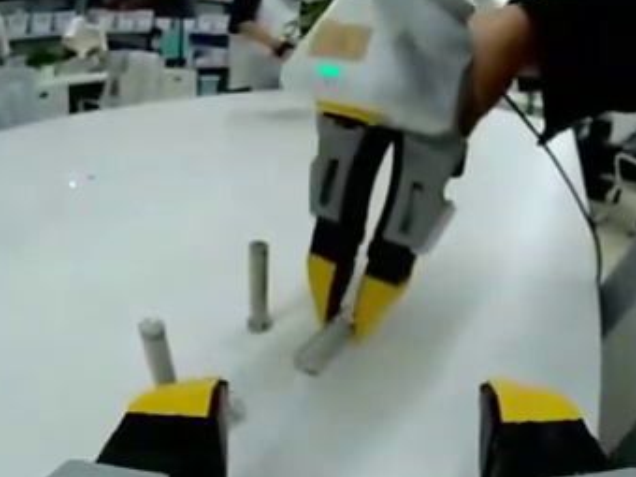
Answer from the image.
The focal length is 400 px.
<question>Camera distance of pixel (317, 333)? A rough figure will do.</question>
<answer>24 centimeters.</answer>
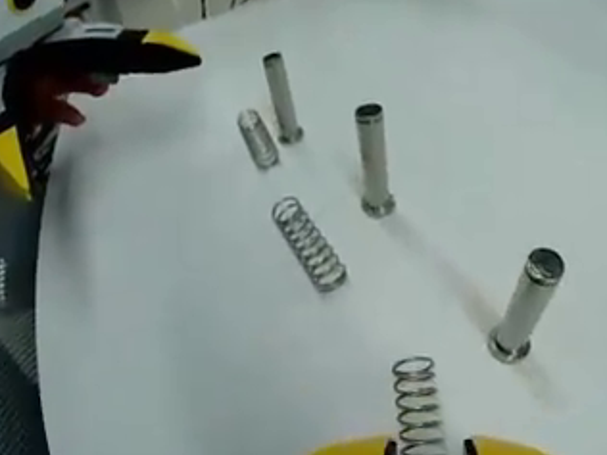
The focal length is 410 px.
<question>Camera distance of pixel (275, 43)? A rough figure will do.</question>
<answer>39 centimeters.</answer>
